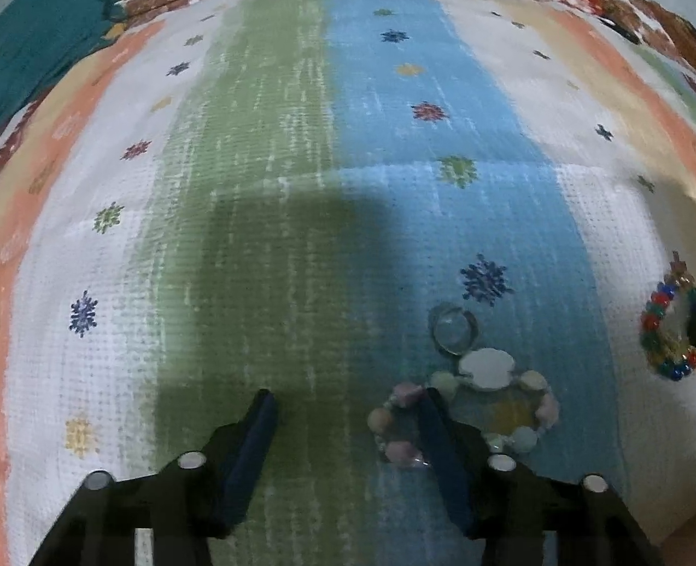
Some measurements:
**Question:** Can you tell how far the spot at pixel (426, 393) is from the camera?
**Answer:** 10.5 cm.

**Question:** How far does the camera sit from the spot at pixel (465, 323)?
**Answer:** 12.4 cm.

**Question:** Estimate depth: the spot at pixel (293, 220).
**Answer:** 14.6 cm.

